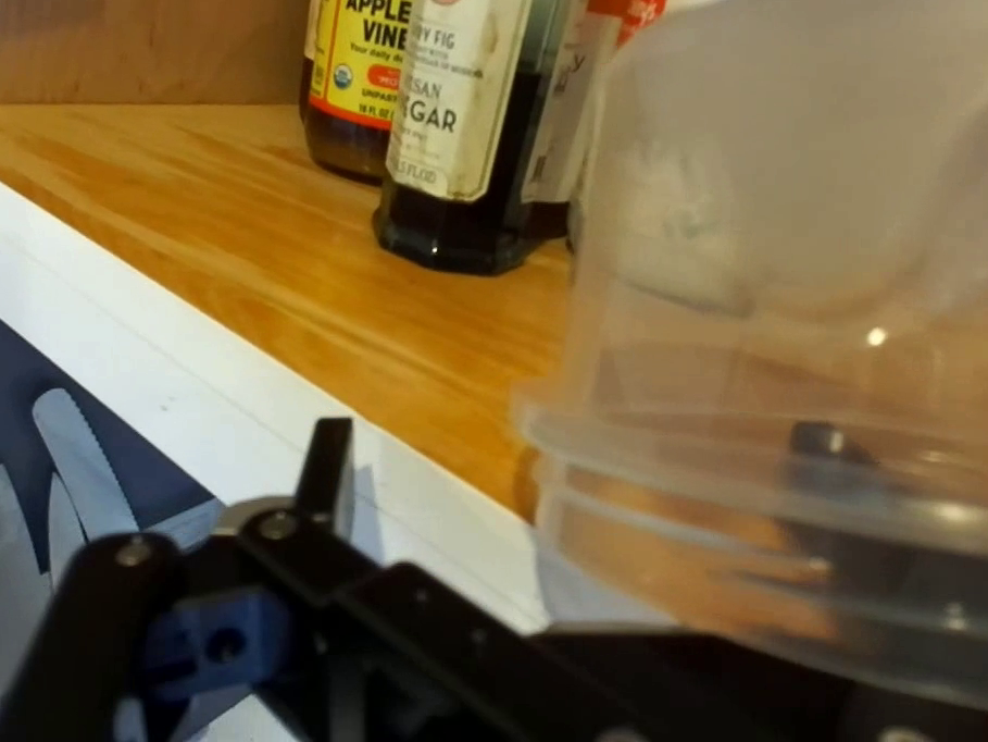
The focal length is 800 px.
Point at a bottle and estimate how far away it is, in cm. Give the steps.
Pixel: (488, 22)
Edges: (401, 93), (538, 119)
Apparent size = sqrt((538 - 401)**2 + (119 - 93)**2) = 139 px
Real size ~ 4.3 cm
Distance = focal length * real size / apparent size = 800 * 4.3 / 139 = 24.7 cm
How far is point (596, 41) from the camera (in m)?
0.26
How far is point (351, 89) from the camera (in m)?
0.32
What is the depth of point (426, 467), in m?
0.16
